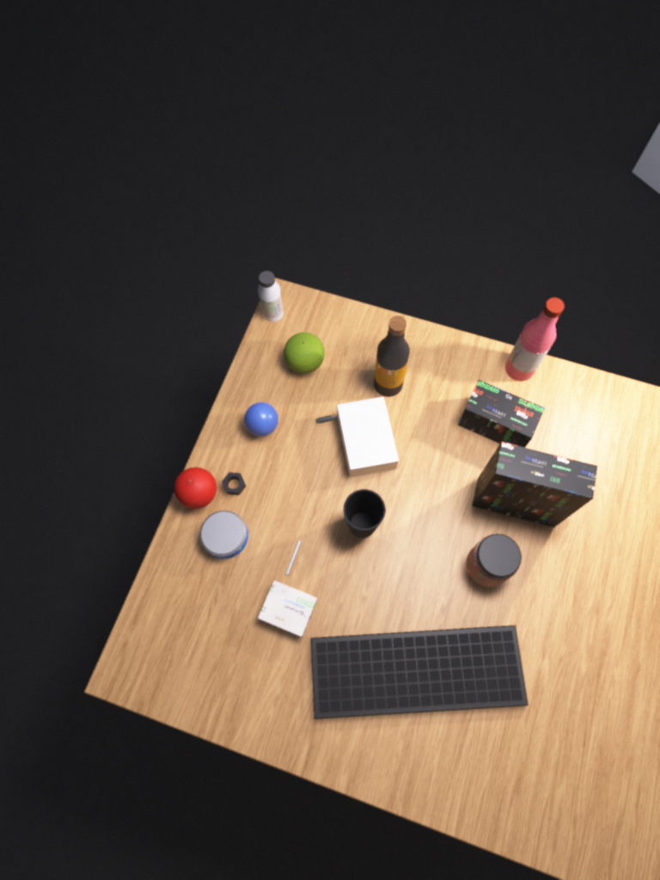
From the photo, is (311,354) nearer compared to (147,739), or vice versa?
(311,354)

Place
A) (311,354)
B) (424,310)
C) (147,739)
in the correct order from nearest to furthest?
(311,354) → (147,739) → (424,310)

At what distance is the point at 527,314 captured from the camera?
7.500ft

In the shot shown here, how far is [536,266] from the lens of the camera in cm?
235.8

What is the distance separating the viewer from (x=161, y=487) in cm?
207.3

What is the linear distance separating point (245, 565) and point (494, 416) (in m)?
0.535

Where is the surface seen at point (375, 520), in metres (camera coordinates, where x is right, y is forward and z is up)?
(0.084, 1.169, -0.147)

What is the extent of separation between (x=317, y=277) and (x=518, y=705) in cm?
170.3

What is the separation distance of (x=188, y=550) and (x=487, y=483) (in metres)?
0.553

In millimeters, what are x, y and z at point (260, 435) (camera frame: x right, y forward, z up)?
(-133, 1222, 9)

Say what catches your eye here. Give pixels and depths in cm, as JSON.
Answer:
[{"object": "keyboard", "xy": [417, 672], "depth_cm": 108.2}]

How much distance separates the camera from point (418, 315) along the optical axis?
7.515 feet

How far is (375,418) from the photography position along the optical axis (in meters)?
1.212

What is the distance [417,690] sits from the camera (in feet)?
3.506

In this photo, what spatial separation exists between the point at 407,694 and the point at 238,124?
2.392m

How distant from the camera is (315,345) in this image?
1.250 metres

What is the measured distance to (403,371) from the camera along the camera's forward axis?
3.936 feet

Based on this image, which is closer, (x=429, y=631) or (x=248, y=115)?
(x=429, y=631)
